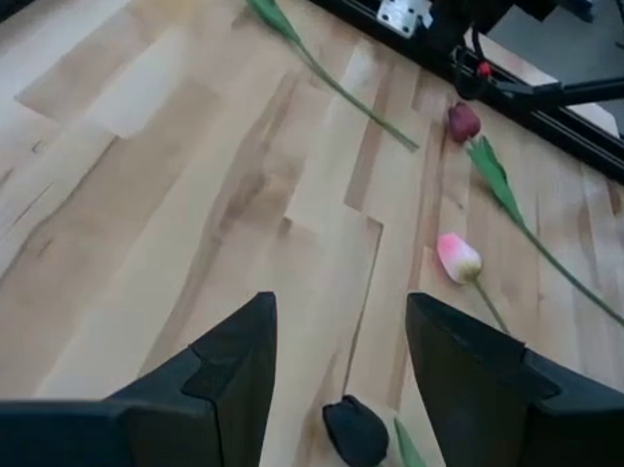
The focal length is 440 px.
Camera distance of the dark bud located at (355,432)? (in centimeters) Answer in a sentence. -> The camera sees the dark bud located at (355,432) at a depth of 26.2 centimetres.
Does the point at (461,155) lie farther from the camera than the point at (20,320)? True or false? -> true
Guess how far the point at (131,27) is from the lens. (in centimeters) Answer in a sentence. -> The depth of the point at (131,27) is 39.8 centimetres.
